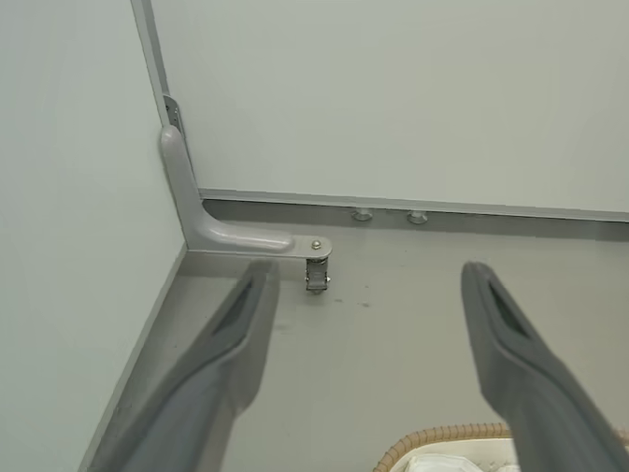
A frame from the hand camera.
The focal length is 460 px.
[INFO] lens-to-point (77, 216) distance (cm): 41.0
[INFO] farthest of point (333, 41) and point (536, 169): point (536, 169)
[INFO] nearer the camera, point (537, 423) or point (273, 379): point (537, 423)
